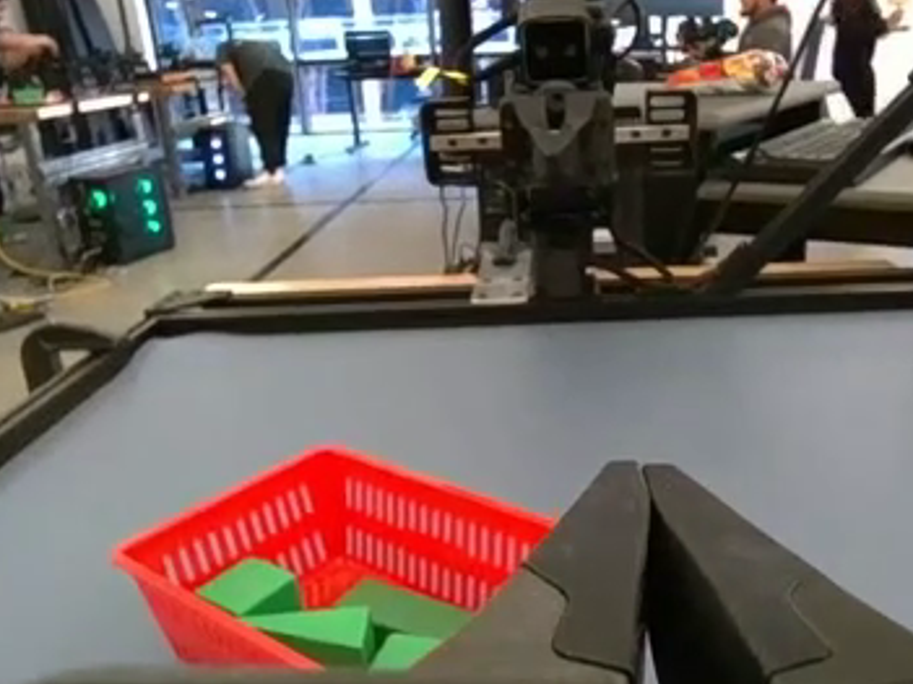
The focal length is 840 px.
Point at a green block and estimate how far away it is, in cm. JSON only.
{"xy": [256, 589], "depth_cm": 34.2}
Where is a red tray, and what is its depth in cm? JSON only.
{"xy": [336, 516], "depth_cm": 40.3}
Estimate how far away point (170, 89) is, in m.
4.45
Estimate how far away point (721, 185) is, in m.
0.98
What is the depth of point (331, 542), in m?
0.40
